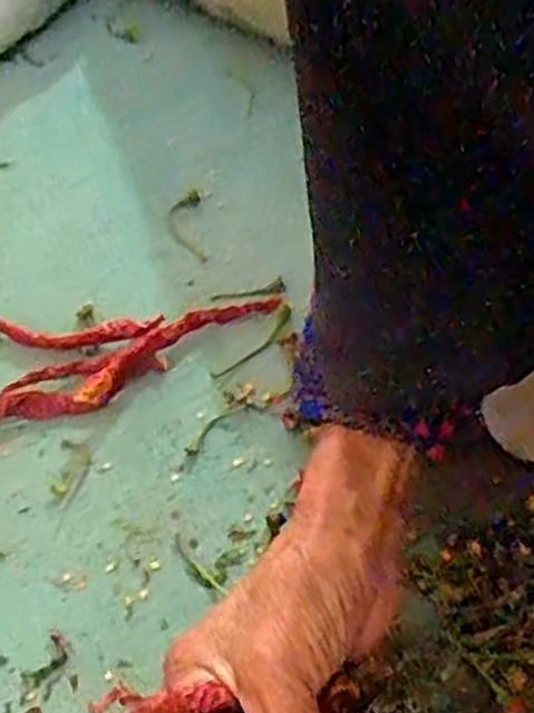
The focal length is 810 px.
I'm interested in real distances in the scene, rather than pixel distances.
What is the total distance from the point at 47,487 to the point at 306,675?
0.219 meters

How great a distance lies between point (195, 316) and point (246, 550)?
6.02 inches

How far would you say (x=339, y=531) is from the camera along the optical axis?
277 millimetres

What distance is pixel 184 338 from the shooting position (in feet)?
1.572

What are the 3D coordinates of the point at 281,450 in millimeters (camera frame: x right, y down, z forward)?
(7, 51, 433)

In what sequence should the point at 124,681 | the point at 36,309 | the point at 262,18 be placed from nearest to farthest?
1. the point at 124,681
2. the point at 36,309
3. the point at 262,18

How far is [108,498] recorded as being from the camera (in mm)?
420

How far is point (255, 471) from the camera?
0.428m

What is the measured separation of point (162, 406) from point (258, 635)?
212mm

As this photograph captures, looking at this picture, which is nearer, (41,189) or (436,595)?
(436,595)

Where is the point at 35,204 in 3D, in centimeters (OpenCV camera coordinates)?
(-16.4, -10.6, 57.1)

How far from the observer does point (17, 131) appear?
63.0 cm

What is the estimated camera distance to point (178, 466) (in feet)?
1.417

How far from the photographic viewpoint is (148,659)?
365mm

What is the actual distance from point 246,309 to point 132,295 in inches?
2.90

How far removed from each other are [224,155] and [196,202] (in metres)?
0.055

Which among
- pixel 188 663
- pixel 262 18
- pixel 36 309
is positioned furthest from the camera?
pixel 262 18

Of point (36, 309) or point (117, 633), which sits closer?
point (117, 633)

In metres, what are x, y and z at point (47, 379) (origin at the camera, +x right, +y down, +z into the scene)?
(-0.127, 0.014, 0.462)

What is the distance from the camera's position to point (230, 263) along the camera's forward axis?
0.532 meters

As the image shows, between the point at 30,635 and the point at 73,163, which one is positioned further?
the point at 73,163

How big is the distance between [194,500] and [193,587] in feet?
0.158

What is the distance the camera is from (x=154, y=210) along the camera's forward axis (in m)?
0.561
